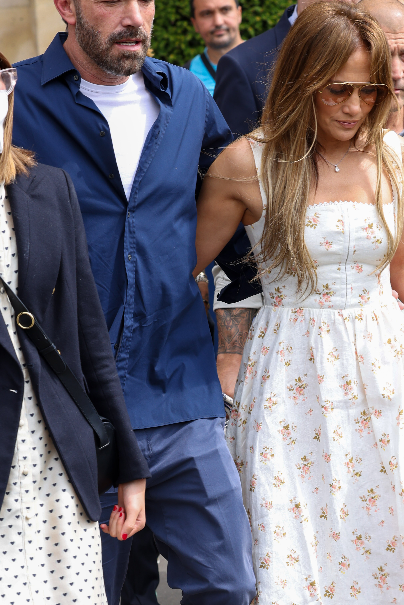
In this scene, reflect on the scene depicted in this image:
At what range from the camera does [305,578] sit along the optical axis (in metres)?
6.52

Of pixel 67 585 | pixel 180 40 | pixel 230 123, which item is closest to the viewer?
pixel 67 585

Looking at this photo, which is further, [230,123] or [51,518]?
[230,123]

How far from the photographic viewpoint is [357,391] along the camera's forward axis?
6.56 metres

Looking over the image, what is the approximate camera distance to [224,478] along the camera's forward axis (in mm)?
6538

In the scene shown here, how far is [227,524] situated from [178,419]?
1.02ft

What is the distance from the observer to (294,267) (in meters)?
6.58

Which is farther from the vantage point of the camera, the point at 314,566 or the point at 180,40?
the point at 180,40

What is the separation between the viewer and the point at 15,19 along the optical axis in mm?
22084

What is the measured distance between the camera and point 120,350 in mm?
6612

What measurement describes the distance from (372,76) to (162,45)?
484 inches

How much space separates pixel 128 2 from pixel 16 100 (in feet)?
1.33

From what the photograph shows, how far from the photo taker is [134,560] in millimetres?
9378

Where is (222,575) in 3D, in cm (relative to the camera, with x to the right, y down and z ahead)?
(5, 65, 636)

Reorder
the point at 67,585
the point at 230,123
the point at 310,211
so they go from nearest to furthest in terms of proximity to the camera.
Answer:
1. the point at 67,585
2. the point at 310,211
3. the point at 230,123

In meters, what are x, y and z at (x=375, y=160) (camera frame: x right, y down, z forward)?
(0.44, -0.36, 6.78)

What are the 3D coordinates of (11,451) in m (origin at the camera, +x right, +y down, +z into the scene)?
(-0.39, 0.31, 5.45)

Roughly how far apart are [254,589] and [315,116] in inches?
46.5

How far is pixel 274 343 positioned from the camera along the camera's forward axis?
671 centimetres

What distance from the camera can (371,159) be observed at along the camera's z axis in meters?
6.79

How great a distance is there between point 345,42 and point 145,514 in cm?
126

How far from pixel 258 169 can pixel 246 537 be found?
930 mm

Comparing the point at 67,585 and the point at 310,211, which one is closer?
the point at 67,585
